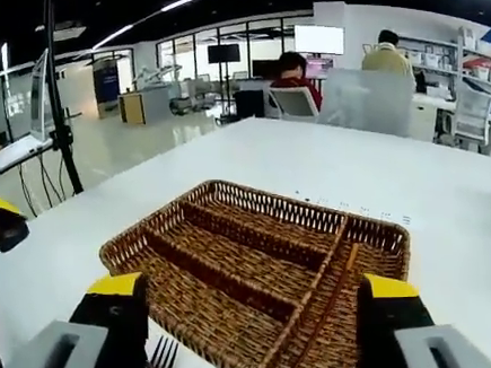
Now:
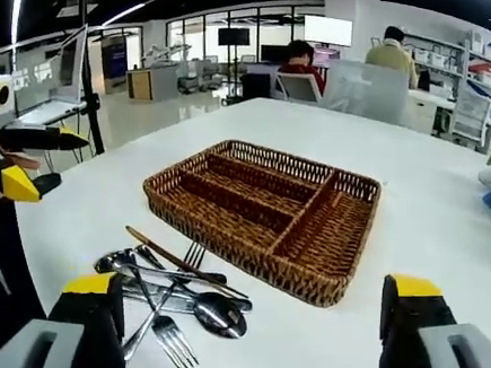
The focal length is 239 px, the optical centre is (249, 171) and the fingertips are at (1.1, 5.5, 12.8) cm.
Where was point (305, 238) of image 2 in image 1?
[312, 324]
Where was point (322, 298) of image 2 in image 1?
out of view
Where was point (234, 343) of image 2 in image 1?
out of view
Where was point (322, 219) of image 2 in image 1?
[335, 290]
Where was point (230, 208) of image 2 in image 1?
[211, 283]
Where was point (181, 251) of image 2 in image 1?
[149, 345]
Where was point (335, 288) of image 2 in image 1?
out of view
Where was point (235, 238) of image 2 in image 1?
[212, 350]
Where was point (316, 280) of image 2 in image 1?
out of view
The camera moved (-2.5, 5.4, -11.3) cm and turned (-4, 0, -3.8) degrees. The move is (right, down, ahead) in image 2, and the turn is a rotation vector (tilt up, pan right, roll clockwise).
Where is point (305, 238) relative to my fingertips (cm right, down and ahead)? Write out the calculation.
In image 1: (312, 324)
Lens distortion: too large to triangulate
Depth by eye ≈ 33.6 cm
Right of the camera ≈ 8.3 cm
Down from the camera ≈ 9.9 cm
Offset = (right, down, depth) - fingertips = (8.3, 9.9, 33.6) - (1.1, 5.5, 12.8) = (7.2, 4.4, 20.8) cm
Would closing now pinch that exact spot? no
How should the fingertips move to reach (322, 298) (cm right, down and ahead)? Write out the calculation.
In image 1: out of view, so can't triangulate
Depth by eye ≈ 23.4 cm
Right of the camera ≈ 8.3 cm
Down from the camera ≈ 14.4 cm
Offset = (right, down, depth) - fingertips = (8.3, 14.4, 23.4) - (1.1, 5.5, 12.8) = (7.2, 8.9, 10.6) cm
Would closing now pinch that exact spot? no
